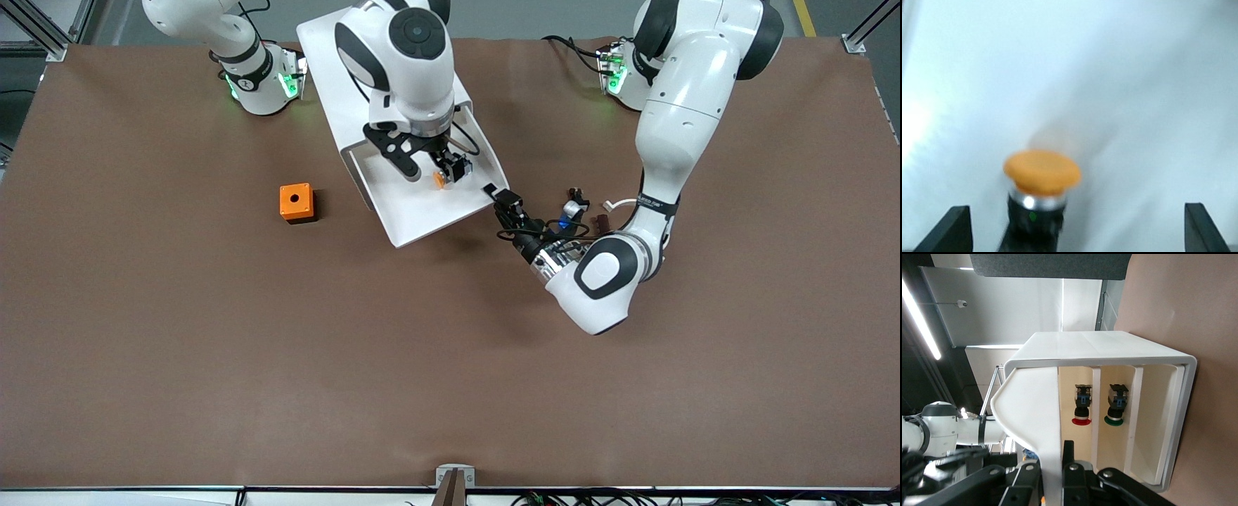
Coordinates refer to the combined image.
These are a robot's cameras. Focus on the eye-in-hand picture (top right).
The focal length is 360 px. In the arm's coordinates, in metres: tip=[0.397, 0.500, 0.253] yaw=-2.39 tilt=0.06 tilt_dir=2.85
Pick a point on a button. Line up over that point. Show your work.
Button: pixel (1035, 212)
Going straight down, the gripper lands at: (1081, 137)
Gap right in the image ~ -0.030 m
Gap up in the image ~ -0.040 m
Image right, in the arm's axes = (cos(yaw), sin(yaw)) = (cos(-2.39), sin(-2.39)) = (-0.731, -0.683)
Image up, in the arm's axes = (-sin(yaw), cos(yaw)) = (0.683, -0.731)
Move = gap right * image right + gap up * image up = -0.030 * (-0.731, -0.683) + (-0.040) * (0.683, -0.731) = (-0.005, 0.050) m
New position = tip + move = (0.397, 0.500) + (-0.005, 0.050) = (0.392, 0.550) m
Distance to move = sqrt((-0.005)**2 + 0.050**2) = 0.050 m
Lined up to begin with (within 0.02 m)? 0.050 >= 0.02, so no
